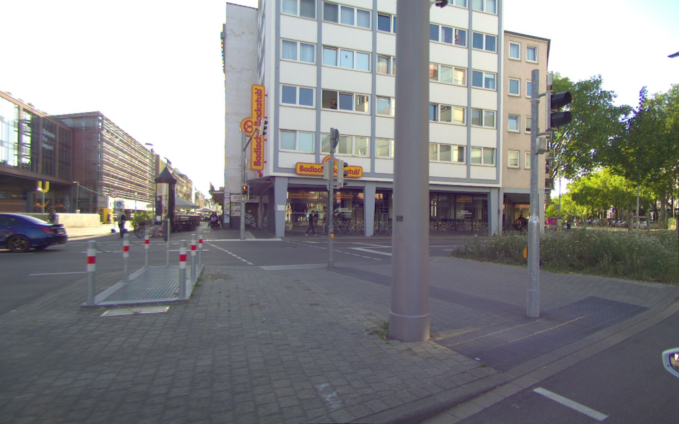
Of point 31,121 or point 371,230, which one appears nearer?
point 371,230

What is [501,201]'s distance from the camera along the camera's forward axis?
31553mm

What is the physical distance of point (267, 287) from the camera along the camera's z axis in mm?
8304

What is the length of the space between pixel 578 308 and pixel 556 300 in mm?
518

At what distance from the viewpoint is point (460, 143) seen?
87.2 feet

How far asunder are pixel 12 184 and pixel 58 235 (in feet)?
199

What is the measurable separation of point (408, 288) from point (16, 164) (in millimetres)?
67462

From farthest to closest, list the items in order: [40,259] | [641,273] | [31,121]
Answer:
[31,121], [40,259], [641,273]

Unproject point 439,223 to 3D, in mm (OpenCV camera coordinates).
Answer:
(8430, 773, 30164)

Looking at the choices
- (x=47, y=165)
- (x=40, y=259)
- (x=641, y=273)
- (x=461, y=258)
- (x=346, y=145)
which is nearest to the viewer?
(x=641, y=273)

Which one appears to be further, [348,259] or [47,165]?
[47,165]

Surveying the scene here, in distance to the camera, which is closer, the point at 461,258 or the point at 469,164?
the point at 461,258

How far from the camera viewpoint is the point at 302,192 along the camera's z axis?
26.4 metres

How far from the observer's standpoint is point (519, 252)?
437 inches

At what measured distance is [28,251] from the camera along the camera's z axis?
12.9 meters

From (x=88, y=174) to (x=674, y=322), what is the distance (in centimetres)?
8173

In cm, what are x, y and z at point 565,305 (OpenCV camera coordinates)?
(418, 164, 652)

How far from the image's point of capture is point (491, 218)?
27.5 meters

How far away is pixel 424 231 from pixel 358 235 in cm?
1880

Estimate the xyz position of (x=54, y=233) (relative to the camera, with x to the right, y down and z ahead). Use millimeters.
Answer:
(-10944, 674, 13250)

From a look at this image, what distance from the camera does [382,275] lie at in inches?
395

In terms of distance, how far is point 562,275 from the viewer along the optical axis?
892 centimetres

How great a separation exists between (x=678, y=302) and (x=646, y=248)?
90.6 inches
